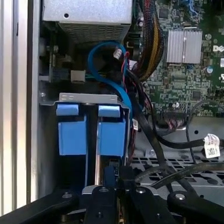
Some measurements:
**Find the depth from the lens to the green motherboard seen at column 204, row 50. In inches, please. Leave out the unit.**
12.1

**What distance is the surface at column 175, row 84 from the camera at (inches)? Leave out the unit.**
12.2

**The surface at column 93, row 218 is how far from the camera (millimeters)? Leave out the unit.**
87

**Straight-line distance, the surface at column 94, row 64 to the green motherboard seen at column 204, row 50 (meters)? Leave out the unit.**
0.157

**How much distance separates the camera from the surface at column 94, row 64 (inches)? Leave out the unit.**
9.6

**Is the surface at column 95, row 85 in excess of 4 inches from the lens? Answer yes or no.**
yes

